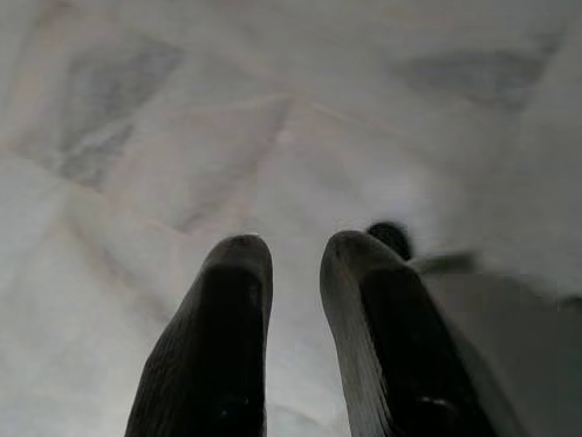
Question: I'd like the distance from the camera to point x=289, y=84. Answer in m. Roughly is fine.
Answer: Roughly 0.65 metres.

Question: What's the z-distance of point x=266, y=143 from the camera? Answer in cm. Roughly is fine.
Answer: Roughly 64 centimetres.

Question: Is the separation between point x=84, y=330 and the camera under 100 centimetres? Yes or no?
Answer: Yes.

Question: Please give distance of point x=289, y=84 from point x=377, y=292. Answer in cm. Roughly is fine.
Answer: Roughly 61 centimetres.

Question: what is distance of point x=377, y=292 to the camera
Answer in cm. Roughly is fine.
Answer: Roughly 7 centimetres.

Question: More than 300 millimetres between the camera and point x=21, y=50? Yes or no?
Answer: Yes.

